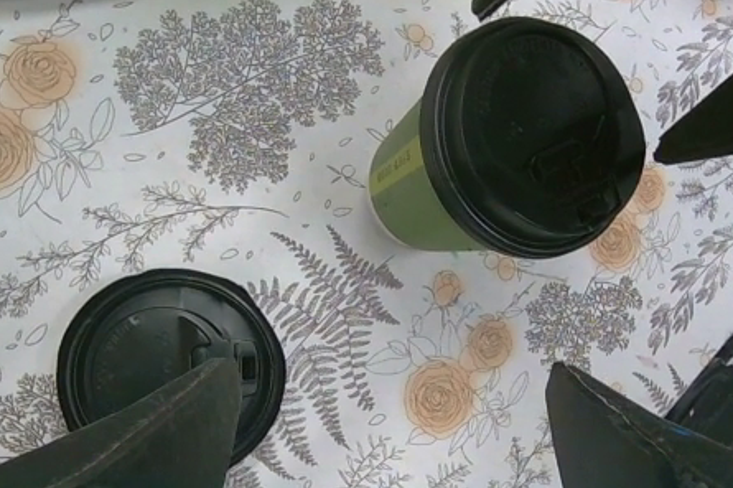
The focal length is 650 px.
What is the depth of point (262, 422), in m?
0.286
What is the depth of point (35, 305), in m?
0.271
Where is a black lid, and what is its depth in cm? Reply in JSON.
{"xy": [531, 129], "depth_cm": 22.7}
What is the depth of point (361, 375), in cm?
32.4
